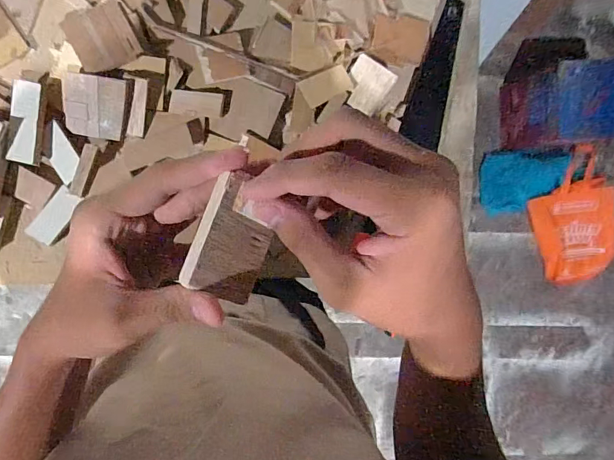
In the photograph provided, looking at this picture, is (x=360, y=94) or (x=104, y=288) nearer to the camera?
(x=104, y=288)

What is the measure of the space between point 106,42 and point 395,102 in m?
0.437

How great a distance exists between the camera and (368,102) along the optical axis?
63.4 cm

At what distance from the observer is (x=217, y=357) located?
0.333m

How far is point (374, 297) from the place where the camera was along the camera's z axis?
20.7 centimetres

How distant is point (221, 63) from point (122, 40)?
5.34 inches

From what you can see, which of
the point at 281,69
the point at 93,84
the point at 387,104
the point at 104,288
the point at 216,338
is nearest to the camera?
the point at 104,288

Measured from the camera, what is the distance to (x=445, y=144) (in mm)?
706

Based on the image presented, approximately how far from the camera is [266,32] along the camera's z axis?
60.2 centimetres

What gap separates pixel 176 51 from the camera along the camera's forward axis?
563 millimetres

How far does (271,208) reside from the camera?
0.207 meters

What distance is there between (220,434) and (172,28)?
53.3 centimetres

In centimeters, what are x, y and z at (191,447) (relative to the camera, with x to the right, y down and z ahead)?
(-7.1, 13.2, 24.4)

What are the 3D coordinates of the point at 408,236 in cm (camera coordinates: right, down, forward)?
(4.3, 0.3, 19.0)

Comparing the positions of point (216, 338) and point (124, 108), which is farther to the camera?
point (124, 108)

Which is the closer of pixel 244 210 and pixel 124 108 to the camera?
pixel 244 210

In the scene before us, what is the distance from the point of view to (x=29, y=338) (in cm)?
22.6

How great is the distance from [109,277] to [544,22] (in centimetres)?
167.2

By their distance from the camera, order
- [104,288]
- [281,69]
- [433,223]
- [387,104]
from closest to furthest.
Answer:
1. [433,223]
2. [104,288]
3. [281,69]
4. [387,104]

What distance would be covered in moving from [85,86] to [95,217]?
16.07 inches

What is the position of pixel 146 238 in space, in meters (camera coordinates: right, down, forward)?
(-0.092, 0.005, 0.229)

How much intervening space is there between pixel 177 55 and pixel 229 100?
0.093 meters

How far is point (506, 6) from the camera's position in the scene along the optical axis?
126.0 centimetres
